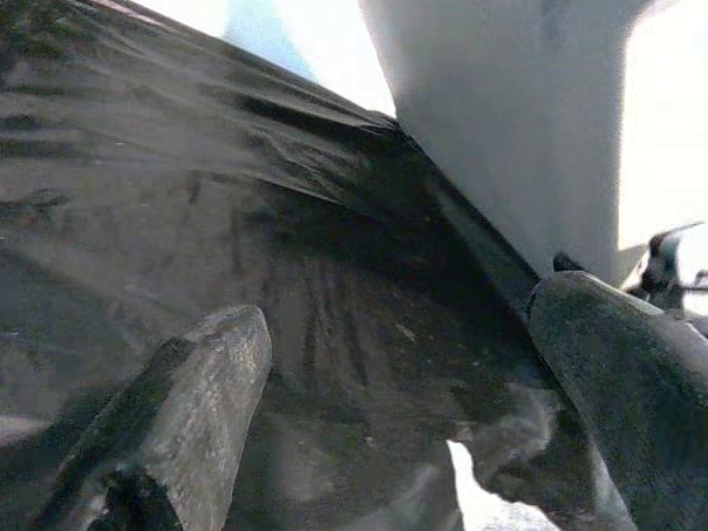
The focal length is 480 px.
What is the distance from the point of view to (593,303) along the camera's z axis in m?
0.08

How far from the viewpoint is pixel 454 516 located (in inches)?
7.31

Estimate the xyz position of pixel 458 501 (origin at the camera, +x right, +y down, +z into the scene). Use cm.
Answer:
(4.3, 9.5, 19.2)

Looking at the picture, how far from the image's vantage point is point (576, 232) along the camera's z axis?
28.3 centimetres

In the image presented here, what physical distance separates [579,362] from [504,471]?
0.15 m

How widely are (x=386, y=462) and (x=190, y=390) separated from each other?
14.0 cm

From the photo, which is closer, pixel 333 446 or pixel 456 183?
pixel 333 446

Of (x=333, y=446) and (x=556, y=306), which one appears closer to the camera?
(x=556, y=306)

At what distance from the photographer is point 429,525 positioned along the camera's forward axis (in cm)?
17.6

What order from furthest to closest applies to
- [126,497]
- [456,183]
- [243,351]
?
1. [456,183]
2. [243,351]
3. [126,497]

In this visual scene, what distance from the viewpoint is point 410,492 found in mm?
182

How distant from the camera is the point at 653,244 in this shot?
26.2 cm

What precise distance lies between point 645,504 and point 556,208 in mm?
250

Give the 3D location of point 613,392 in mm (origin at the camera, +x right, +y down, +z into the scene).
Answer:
(41, 20, 75)

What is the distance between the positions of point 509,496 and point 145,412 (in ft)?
0.63

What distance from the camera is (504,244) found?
0.40 metres

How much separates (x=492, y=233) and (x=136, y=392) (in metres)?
0.37

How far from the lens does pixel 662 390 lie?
0.212 ft

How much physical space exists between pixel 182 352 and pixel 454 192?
40.1cm

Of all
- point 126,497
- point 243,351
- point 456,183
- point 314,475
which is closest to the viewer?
point 126,497

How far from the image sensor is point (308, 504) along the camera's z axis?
16.1 centimetres

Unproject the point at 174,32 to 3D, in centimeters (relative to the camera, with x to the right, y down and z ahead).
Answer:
(-17.9, -23.2, 47.0)
